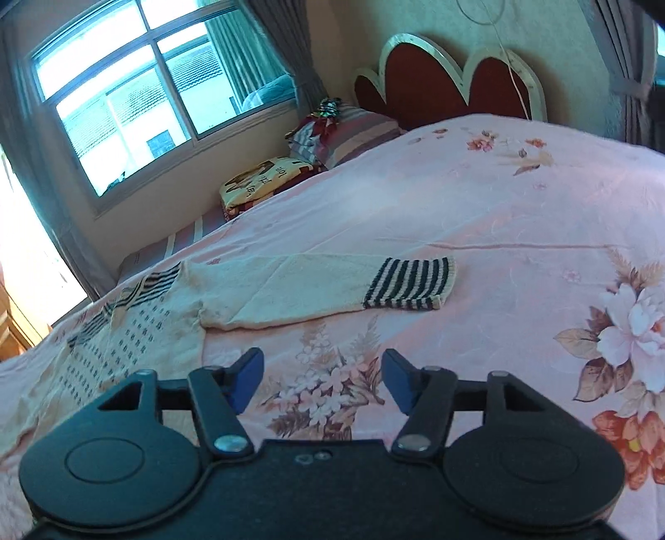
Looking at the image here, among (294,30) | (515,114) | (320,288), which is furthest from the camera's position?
(294,30)

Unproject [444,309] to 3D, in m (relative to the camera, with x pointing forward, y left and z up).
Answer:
(0.272, -0.109, -0.024)

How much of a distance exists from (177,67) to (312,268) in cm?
332.4

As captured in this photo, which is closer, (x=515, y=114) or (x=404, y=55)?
(x=515, y=114)

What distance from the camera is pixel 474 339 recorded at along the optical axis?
0.23 metres

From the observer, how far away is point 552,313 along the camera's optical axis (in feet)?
0.71

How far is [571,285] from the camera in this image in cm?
22.8

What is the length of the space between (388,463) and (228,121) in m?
2.17

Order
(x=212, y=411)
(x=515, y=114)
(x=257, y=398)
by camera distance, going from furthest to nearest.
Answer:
(x=515, y=114), (x=257, y=398), (x=212, y=411)

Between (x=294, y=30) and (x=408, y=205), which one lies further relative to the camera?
(x=294, y=30)

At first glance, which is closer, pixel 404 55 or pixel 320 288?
pixel 320 288

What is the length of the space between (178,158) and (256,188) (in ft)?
2.61

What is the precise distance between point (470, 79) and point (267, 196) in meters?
1.07

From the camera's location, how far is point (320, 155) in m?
1.41

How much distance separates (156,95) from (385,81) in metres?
1.48

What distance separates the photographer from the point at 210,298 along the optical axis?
1.353 feet

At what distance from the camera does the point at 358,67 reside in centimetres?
172.7

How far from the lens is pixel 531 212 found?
32.8cm

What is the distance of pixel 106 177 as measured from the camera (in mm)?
1645

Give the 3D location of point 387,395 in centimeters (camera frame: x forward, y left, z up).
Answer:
(22.7, -4.8, -8.7)

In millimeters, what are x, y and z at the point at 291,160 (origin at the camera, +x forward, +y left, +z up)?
(1578, 188, 665)

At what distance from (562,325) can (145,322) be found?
0.55m

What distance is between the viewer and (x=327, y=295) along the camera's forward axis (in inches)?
13.39
